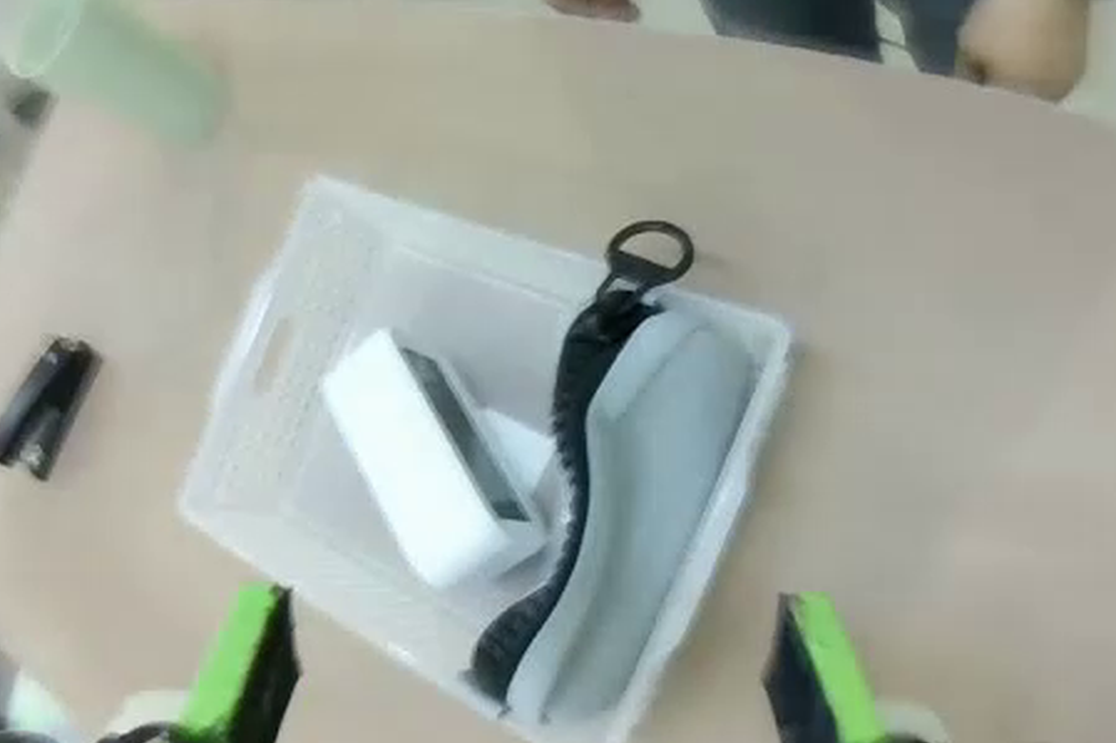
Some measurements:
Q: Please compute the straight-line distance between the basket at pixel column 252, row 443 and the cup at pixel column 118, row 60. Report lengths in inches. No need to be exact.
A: 11
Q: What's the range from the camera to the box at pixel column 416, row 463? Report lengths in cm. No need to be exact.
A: 43
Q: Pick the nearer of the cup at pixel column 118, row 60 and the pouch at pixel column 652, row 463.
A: pouch
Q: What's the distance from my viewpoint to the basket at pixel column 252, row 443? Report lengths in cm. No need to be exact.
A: 52
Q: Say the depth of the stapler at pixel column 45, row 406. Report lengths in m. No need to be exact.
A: 0.66
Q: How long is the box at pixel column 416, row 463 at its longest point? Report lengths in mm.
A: 138
